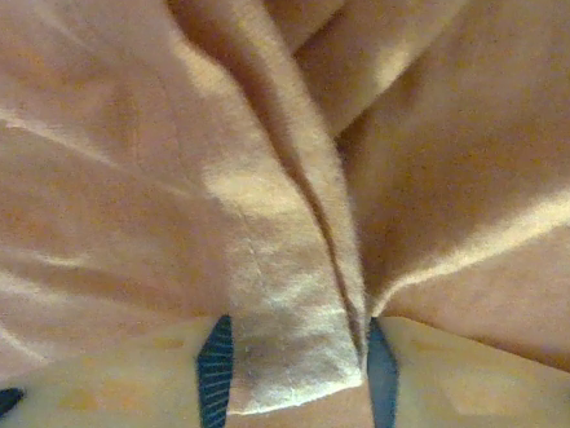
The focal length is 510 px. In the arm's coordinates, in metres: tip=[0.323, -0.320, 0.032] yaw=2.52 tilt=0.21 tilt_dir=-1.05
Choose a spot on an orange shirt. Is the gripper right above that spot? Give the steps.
Orange shirt: pixel (273, 229)
Where the gripper would land: (297, 309)
Error right in the image ≈ -0.003 m
Error up in the image ≈ 0.018 m
Image right, in the arm's axes = (cos(yaw), sin(yaw)) = (cos(2.52), sin(2.52)) = (-0.813, 0.582)
Image up, in the arm's axes = (-sin(yaw), cos(yaw)) = (-0.582, -0.813)
Move = error right × image right + error up × image up = -0.003 × (-0.813, 0.582) + 0.018 × (-0.582, -0.813) = (-0.008, -0.016) m
New position = tip + move = (0.323, -0.320) + (-0.008, -0.016) = (0.315, -0.336) m
Length of the move = √((-0.008)² + (-0.016)²) = 0.018 m
Lined up (within 0.02 m)? 0.018 < 0.02, so yes
